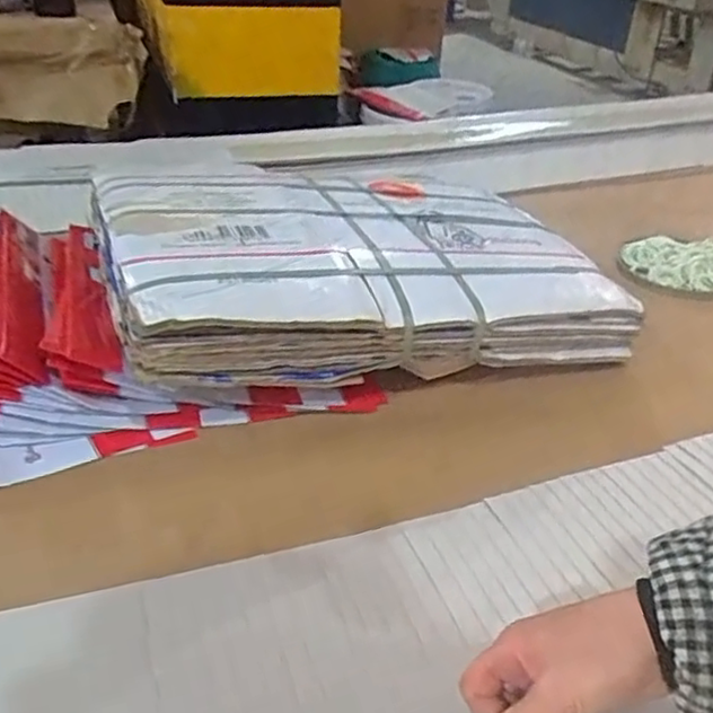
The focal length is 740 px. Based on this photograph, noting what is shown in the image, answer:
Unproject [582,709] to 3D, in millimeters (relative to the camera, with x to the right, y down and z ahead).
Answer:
(112, 174, 363)

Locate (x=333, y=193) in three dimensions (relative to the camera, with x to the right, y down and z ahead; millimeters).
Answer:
(-25, -185, 840)

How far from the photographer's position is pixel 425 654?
469 mm

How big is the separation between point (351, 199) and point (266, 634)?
49.9 cm

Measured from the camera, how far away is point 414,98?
2168mm

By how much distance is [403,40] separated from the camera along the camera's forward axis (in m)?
2.646

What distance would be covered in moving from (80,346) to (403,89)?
175.4 centimetres

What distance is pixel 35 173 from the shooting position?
108.9cm

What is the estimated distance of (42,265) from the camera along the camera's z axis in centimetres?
77.5

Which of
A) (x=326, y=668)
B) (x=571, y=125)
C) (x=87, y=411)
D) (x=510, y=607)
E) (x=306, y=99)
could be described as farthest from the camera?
(x=306, y=99)

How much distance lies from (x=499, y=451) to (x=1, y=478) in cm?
41.6

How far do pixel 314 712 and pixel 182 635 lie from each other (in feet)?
0.315

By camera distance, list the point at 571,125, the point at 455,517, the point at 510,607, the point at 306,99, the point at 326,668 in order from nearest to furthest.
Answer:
1. the point at 326,668
2. the point at 510,607
3. the point at 455,517
4. the point at 571,125
5. the point at 306,99

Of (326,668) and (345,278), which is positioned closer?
(326,668)

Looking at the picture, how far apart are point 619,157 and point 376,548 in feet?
3.547

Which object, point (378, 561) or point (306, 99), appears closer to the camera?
point (378, 561)

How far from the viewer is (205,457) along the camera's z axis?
24.50 inches

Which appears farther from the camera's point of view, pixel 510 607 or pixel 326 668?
pixel 510 607

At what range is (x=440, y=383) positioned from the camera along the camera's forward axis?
73.0cm

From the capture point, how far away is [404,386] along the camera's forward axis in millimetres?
721

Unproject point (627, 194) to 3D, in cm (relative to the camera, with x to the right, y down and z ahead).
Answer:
(45.0, -26.8, 119.8)

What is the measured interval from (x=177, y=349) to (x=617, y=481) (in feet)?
1.224

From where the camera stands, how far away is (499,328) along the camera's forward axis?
68.0 centimetres
